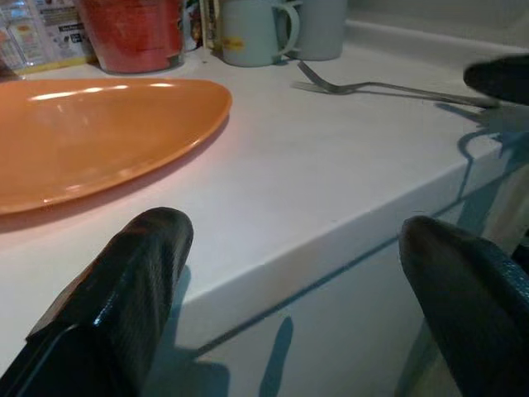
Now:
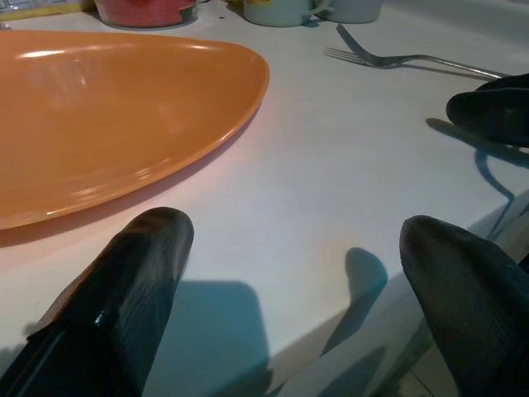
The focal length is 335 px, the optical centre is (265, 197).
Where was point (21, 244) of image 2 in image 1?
[28, 229]
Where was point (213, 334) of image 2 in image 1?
hidden
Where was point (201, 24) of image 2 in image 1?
[186, 68]
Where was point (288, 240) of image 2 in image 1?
[234, 219]
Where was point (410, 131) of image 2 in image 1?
[350, 140]
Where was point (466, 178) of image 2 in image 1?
[389, 172]
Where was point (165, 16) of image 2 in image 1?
[155, 63]
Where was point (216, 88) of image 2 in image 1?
[190, 115]
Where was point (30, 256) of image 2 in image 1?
[34, 237]
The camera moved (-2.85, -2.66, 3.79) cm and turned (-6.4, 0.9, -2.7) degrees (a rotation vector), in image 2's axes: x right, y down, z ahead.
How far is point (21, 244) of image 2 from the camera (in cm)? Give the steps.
Match in image 1: (28, 229)
Lens distortion: small
Corrected for the turn = (28, 229) rotated by (6.4, -0.9, 2.7) degrees = (20, 180)
Shift in y = 180 - 244 = -64 px
Pixels from centre = 180 - 197 = -17 px
Depth = (focal length · move down - pixels from centre · move ahead) / shift = (335 · (-2.66) - (-17) · 3.79) / (-64) = (-891.1 - (-64.43)) / (-64) = -826.67 / (-64) = 12.9 cm
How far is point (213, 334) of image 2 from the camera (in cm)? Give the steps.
Match in image 1: hidden, so can't triangulate
Depth ≈ 10.7 cm
